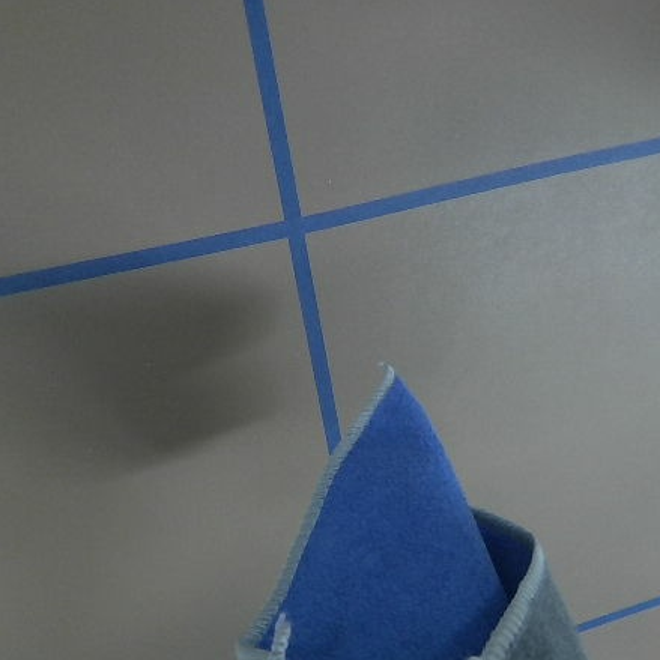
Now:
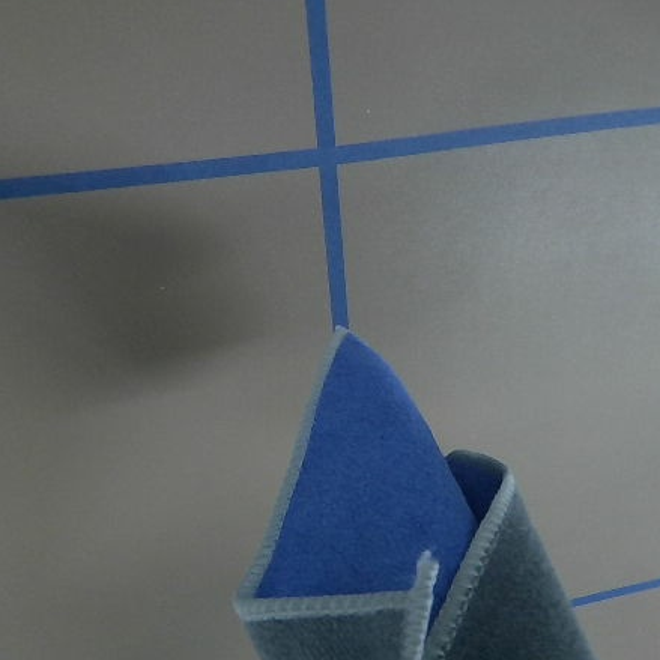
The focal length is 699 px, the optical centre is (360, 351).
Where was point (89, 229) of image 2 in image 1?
[72, 318]
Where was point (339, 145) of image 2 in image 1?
[304, 215]
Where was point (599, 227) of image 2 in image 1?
[562, 266]
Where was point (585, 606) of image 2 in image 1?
[592, 630]
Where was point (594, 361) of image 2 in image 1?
[573, 392]
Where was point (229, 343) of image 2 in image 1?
[216, 411]
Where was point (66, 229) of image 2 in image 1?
[51, 320]
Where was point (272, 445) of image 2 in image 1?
[268, 505]
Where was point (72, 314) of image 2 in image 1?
[63, 400]
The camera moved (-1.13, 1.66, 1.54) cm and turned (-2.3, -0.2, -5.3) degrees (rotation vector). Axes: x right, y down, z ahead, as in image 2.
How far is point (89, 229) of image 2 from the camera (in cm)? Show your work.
Match in image 1: (72, 318)
Lens distortion: small
Without the rotation = (72, 318) rotated by (2.3, 0.2, 5.3) degrees = (79, 263)
Parallax in y = 263 - 229 = 34 px
Pixels from centre = 263 - 351 = -88 px
Depth = (focal length * move down - pixels from centre * move ahead) / parallax = (699 * 1.66 - (-88) * 1.54) / 34 = (1160.34 - (-135.52)) / 34 = 1295.86 / 34 = 38.1 cm
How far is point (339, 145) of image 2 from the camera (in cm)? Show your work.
Match in image 1: (304, 215)
Lens distortion: small
Without the rotation = (304, 215) rotated by (2.3, 0.2, 5.3) degrees = (320, 181)
Parallax in y = 181 - 145 = 36 px
Pixels from centre = 181 - 351 = -170 px
Depth = (focal length * move down - pixels from centre * move ahead) / parallax = (699 * 1.66 - (-170) * 1.54) / 36 = (1160.34 - (-261.8)) / 36 = 1422.14 / 36 = 39.5 cm
